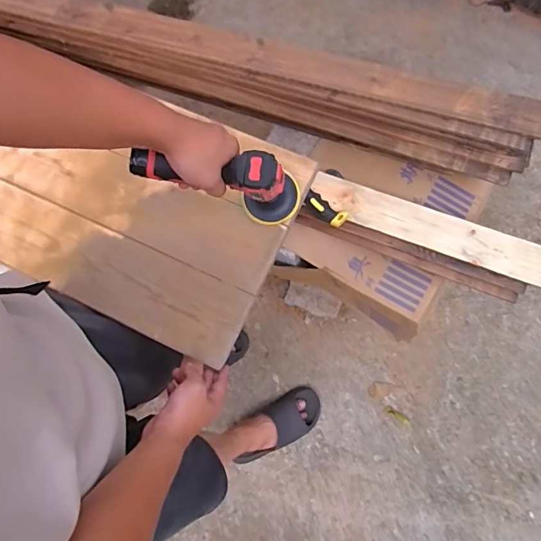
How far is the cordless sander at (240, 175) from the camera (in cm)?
63.2
